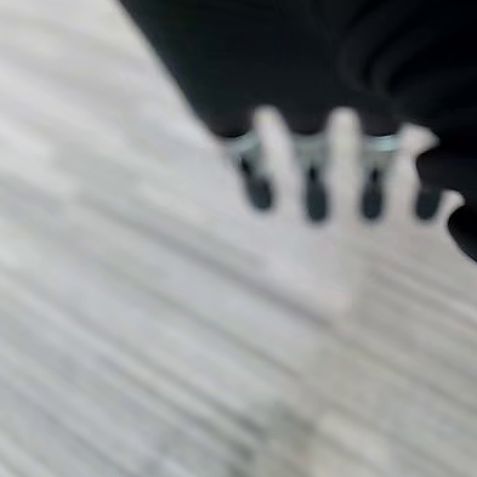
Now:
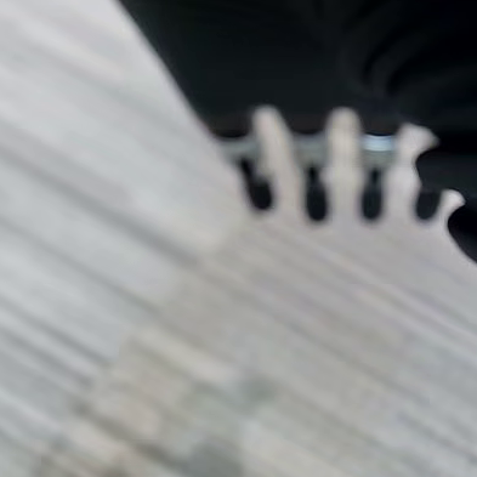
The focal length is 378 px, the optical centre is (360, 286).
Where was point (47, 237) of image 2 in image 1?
[201, 311]
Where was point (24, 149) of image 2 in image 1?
[175, 232]
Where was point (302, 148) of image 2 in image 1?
on the gripper
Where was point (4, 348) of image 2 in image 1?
[174, 421]
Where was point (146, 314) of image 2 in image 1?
[291, 382]
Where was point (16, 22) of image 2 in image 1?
[156, 119]
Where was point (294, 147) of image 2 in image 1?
on the gripper
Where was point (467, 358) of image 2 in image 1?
out of view
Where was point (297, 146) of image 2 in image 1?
on the gripper
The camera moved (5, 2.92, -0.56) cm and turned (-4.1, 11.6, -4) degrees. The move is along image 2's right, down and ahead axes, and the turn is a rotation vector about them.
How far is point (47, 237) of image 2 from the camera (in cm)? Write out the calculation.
Match in image 1: (201, 311)
Lens distortion: small
Corrected for the turn = (201, 311) rotated by (4.1, -11.6, 4) degrees = (101, 270)
Parallax in x = 101 - 47 = 54 px
Pixels from centre = 101 - 360 = -259 px
Depth = (focal length * move right - pixels from centre * move ahead) / parallax = (378 * 5 - (-259) * (-0.56)) / 54 = (1890 - 145.04) / 54 = 1744.96 / 54 = 32.3 cm
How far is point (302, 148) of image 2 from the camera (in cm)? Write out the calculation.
Match in image 1: it moves with the camera, so can't triangulate
Depth ~ 13.1 cm
